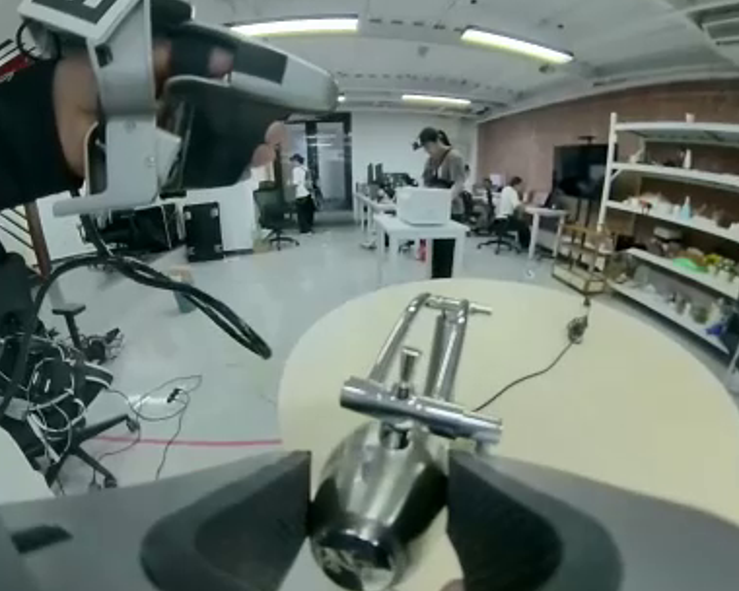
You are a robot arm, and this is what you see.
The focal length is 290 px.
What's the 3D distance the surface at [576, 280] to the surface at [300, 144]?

approx 4.78 meters

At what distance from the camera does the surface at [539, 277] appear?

About 3.23 meters from the camera.

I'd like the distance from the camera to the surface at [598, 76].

Somewhere near 2.71 meters.

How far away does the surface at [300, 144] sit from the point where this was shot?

Estimated at 4.88 meters.

